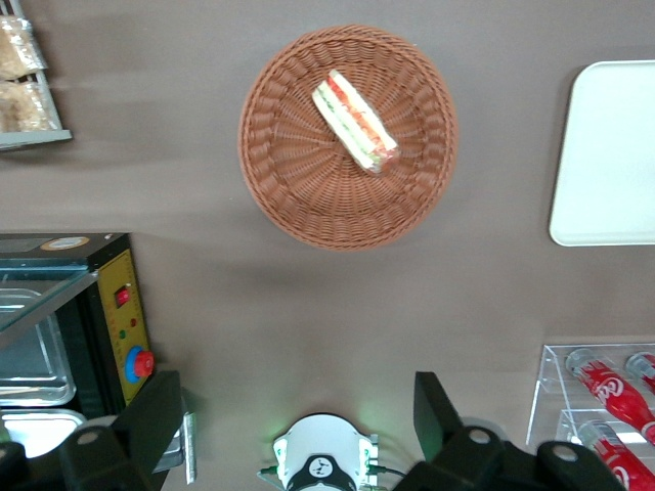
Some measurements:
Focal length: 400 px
Out of the point at (118, 121) and the point at (428, 72), the one further from the camera is the point at (118, 121).
The point at (255, 61) sits 54.8 cm from the camera.
From the point at (428, 72) to the point at (140, 279) it is 54.4 cm.
From the camera, the point at (140, 279) is more distant than the point at (52, 139) by 11.6 cm.
The point at (181, 128) and the point at (255, 61) sit about 14.4 cm from each other.
The point at (181, 128) sits 57.9 cm from the camera.
